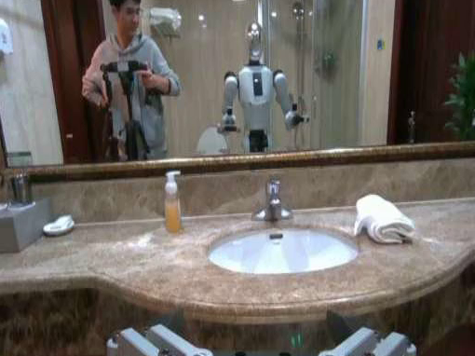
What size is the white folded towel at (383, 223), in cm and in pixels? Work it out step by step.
Real span ≈ 13.1 cm
Edges: (376, 242), (391, 202)
Apparent span = sqrt((391 - 376)^2 + (242 - 202)^2) = 43 px
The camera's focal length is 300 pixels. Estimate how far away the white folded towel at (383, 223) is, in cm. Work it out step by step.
Depth = focal length * real span / apparent span = 300 * 13.1 / 43 = 91.4 cm
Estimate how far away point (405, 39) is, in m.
2.03
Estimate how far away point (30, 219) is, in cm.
97.8
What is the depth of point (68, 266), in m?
0.84
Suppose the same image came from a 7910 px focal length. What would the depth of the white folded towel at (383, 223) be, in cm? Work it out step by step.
Depth = focal length * real span / apparent span = 7910 * 13.1 / 43 = 2409.8 cm
